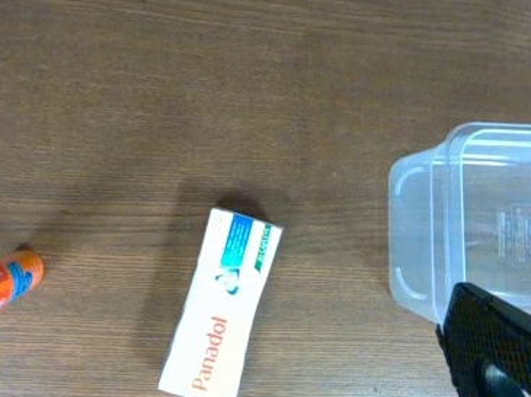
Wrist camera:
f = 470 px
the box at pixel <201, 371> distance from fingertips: 23.3 cm
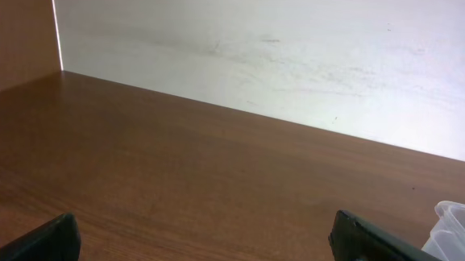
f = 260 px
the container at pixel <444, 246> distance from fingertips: 27.1 cm
